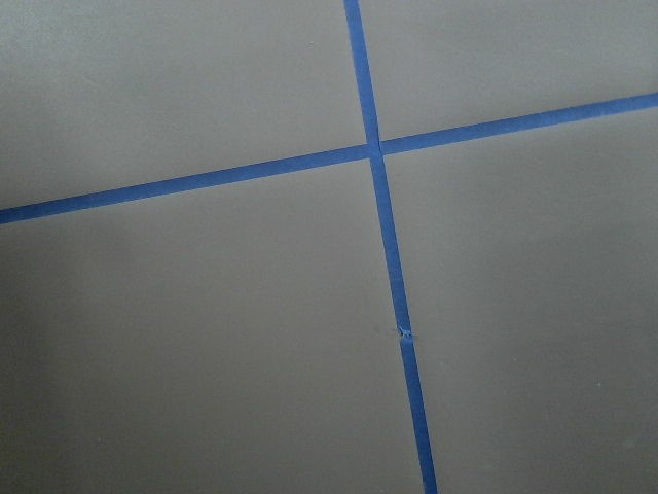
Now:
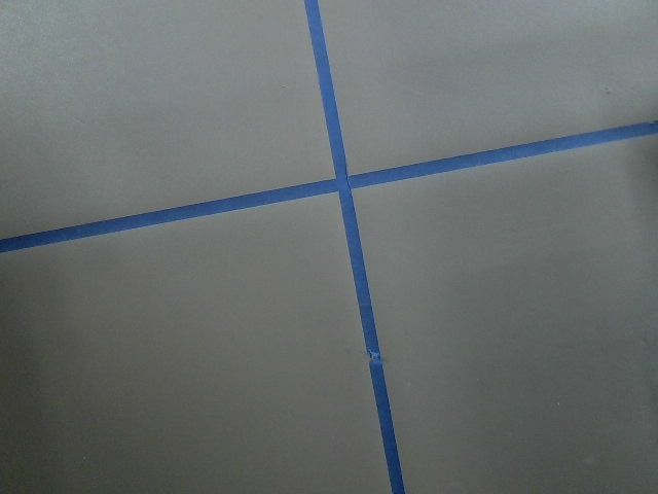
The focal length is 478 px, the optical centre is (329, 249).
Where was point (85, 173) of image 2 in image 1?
[97, 137]
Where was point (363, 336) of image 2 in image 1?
[394, 313]
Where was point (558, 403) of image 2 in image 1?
[599, 385]
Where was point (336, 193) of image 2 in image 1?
[367, 160]
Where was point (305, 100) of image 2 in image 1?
[334, 58]
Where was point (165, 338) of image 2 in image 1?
[183, 314]
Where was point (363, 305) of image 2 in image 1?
[394, 280]
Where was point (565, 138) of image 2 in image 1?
[615, 101]
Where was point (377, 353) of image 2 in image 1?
[409, 331]
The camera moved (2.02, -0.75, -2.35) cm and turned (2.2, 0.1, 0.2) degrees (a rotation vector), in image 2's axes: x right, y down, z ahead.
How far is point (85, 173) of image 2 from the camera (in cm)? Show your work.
Match in image 1: (97, 137)
Lens distortion: small
Corrected for the turn = (97, 137) rotated by (-2.2, -0.1, -0.2) degrees = (98, 157)
Disparity in y = 157 - 173 = -16 px
Pixels from centre = 157 - 249 = -92 px
Depth = (focal length · move down - pixels from centre · move ahead) / disparity = (478 · (-0.75) - (-92) · (-2.35)) / (-16) = (-358.5 - 216.2) / (-16) = -574.7 / (-16) = 35.9 cm
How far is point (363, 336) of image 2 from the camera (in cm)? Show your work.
Match in image 1: (394, 313)
Lens distortion: small
Corrected for the turn = (394, 313) rotated by (-2.2, -0.1, -0.2) degrees = (394, 332)
Disparity in x = 394 - 363 = 31 px
Pixels from centre = 394 - 329 = 65 px
Depth = (focal length · move right - pixels from centre · move ahead) / disparity = (478 · 2.02 - 65 · (-2.35)) / 31 = (965.56 - (-152.75)) / 31 = 1118.31 / 31 = 36.1 cm
